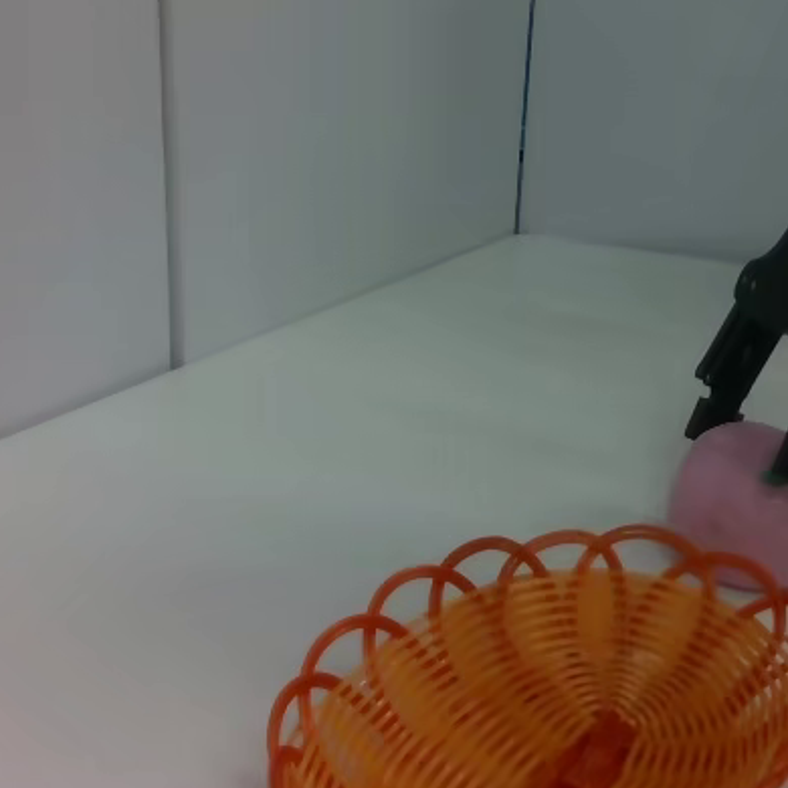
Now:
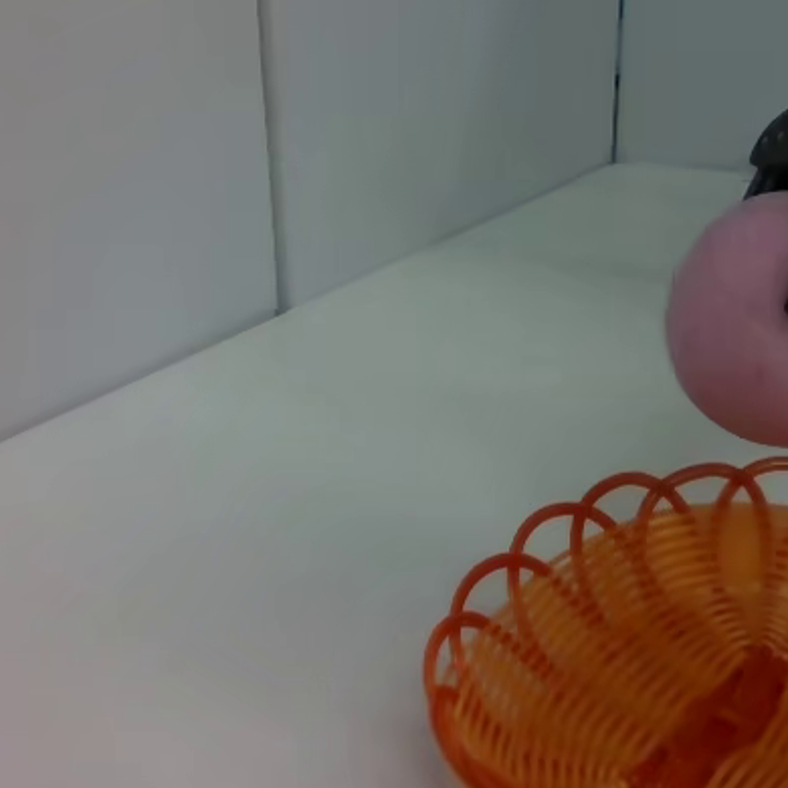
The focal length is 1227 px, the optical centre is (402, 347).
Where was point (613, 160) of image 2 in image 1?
[516, 231]
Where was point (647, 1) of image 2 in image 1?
[553, 79]
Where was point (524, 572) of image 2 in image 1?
[380, 634]
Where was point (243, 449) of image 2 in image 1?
[122, 504]
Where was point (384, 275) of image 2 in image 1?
[283, 335]
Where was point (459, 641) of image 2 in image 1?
[308, 702]
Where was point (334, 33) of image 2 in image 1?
[238, 96]
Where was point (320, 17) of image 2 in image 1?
[224, 80]
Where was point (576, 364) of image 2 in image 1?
[462, 429]
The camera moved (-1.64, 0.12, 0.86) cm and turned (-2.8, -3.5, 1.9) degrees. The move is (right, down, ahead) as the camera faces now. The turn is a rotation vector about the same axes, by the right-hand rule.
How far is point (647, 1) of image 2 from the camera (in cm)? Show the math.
Same point in image 1: (553, 79)
Lens distortion: small
With the camera's turn undone = (553, 79) rotated by (2.8, 3.5, -1.9) degrees = (622, 6)
Parallax in x = 622 - 647 = -25 px
Pixels from centre = 622 - 402 = 220 px
Depth = (focal length × move right - pixels from centre × move ahead) / parallax = (1227 × (-1.64) - 220 × 0.86) / (-25) = (-2012.28 - 189.2) / (-25) = -2201.48 / (-25) = 88.1 cm
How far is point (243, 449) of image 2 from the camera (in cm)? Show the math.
Same point in image 1: (122, 504)
Lens distortion: small
With the camera's turn undone = (122, 504) rotated by (2.8, 3.5, -1.9) degrees = (205, 450)
Parallax in x = 205 - 243 = -38 px
Pixels from centre = 205 - 402 = -197 px
Depth = (focal length × move right - pixels from centre × move ahead) / parallax = (1227 × (-1.64) - (-197) × 0.86) / (-38) = (-2012.28 - (-169.42)) / (-38) = -1842.86 / (-38) = 48.5 cm
